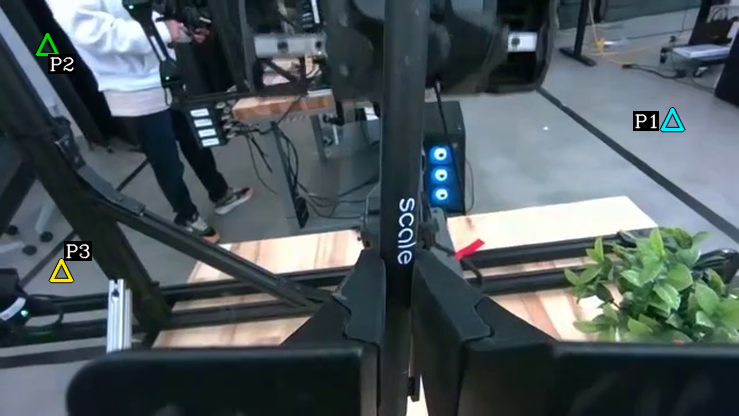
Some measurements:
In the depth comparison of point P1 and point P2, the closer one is point P1.
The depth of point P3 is 221 centimeters.
